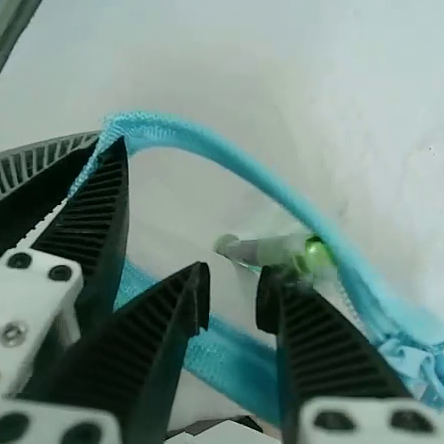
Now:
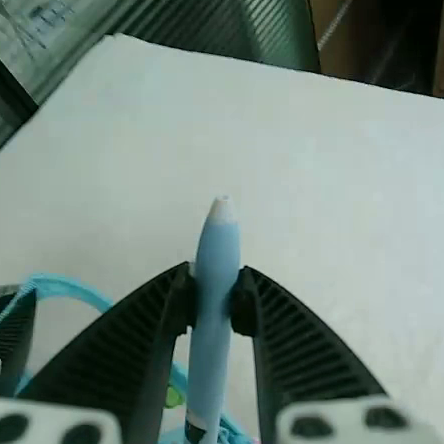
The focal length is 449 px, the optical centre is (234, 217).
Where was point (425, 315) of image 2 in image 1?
out of view
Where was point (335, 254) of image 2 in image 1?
out of view
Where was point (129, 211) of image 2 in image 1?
[210, 38]
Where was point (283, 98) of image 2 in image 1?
out of view
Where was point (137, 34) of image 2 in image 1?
out of view
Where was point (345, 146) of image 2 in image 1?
out of view
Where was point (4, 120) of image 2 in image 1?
out of view
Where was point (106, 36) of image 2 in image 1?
out of view
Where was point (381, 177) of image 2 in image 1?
out of view
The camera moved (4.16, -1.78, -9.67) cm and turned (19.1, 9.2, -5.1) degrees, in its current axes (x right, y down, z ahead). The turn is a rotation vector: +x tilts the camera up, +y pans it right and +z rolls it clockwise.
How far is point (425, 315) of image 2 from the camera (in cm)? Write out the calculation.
In image 1: out of view, so can't triangulate
Depth by eye ≈ 37.6 cm
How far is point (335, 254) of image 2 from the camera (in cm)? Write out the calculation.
In image 1: out of view, so can't triangulate
Depth by eye ≈ 42.6 cm
